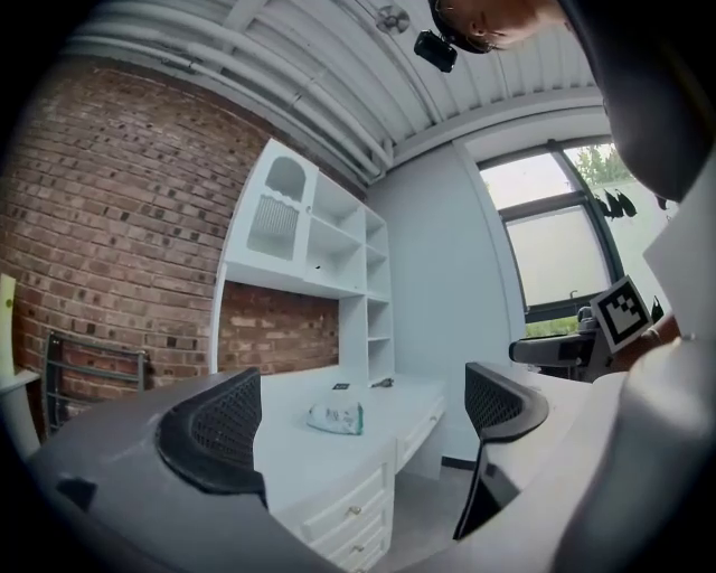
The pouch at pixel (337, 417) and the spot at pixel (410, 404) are 306 mm apart.
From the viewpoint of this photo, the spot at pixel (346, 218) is 1183 mm away.
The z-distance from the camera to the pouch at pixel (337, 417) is 457 mm.
